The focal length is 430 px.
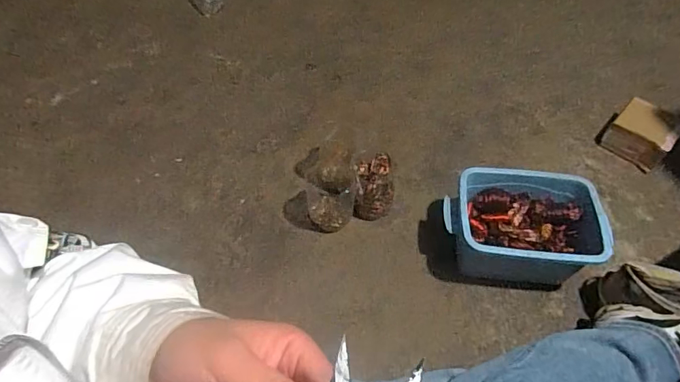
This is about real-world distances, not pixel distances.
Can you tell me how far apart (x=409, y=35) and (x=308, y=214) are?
0.782 m

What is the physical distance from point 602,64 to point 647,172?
0.400 meters

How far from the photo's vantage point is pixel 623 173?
1.008m

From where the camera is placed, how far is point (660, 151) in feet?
3.188

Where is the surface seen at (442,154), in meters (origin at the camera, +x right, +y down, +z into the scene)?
(0.260, -0.092, 1.105)

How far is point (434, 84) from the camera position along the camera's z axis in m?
1.282

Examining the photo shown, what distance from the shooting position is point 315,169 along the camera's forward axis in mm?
1079

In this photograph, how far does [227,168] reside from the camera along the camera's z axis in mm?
1148

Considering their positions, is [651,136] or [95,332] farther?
[651,136]

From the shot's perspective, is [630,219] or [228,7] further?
[228,7]

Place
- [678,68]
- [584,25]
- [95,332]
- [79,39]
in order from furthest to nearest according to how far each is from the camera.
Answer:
[79,39] > [584,25] > [678,68] > [95,332]

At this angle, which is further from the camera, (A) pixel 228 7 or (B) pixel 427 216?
(A) pixel 228 7

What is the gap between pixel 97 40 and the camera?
1.554 m

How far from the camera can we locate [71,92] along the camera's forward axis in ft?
4.555

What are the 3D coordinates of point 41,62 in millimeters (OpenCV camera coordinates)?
(-1029, -441, 1497)

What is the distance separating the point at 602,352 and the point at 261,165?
2.770ft

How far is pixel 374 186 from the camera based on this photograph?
931 mm

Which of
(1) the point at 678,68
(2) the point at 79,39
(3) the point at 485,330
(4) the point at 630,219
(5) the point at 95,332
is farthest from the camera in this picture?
(2) the point at 79,39

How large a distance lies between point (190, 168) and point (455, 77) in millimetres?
798

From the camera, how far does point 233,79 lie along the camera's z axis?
137.7cm

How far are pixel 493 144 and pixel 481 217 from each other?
0.305 m

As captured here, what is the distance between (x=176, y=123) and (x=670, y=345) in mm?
1236

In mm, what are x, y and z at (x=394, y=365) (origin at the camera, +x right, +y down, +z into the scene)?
(102, 329, 820)
